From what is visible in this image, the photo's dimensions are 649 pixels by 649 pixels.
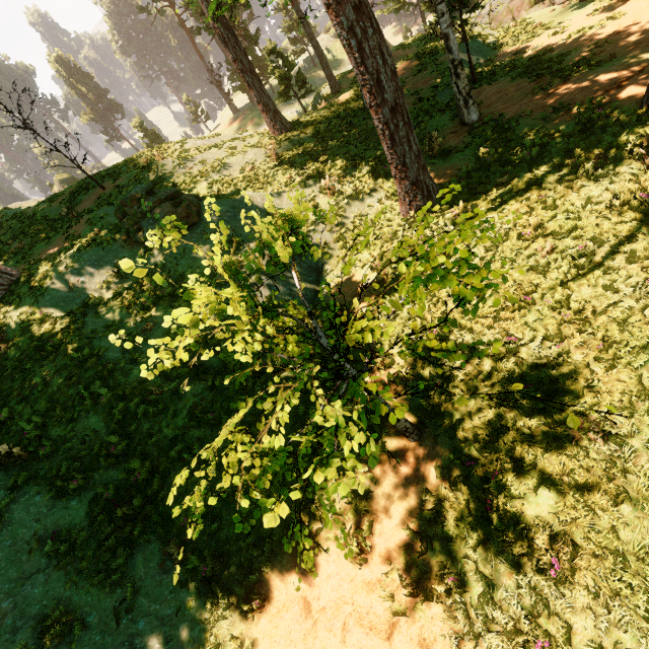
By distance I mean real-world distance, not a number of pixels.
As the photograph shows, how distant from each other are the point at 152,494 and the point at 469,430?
7.03 metres

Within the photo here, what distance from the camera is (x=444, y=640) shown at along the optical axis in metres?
4.53

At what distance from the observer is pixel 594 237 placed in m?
6.92

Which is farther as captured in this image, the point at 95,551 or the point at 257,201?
the point at 257,201

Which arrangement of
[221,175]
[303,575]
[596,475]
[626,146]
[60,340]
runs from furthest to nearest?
1. [221,175]
2. [60,340]
3. [626,146]
4. [303,575]
5. [596,475]

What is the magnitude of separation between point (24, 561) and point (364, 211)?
13.3 metres

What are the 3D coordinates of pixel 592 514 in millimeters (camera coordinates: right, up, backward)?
(3694, -2618, -4469)

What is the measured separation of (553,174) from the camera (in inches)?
342

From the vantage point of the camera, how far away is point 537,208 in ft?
26.9

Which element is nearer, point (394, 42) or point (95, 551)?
point (95, 551)

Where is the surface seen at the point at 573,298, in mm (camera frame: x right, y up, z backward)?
(4981, 517, -6492)

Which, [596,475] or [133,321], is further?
[133,321]

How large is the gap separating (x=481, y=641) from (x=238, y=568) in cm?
425

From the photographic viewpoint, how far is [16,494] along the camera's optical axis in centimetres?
788

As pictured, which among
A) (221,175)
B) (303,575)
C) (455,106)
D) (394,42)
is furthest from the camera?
(394,42)

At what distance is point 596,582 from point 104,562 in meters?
8.53

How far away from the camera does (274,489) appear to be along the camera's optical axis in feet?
11.9

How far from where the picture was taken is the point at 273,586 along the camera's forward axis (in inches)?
233

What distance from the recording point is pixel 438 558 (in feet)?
16.8

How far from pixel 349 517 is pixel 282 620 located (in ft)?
6.39

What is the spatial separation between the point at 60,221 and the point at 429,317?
2058cm

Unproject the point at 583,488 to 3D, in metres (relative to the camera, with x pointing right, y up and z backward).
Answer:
(3.72, -2.35, -4.66)

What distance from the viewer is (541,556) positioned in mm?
4508
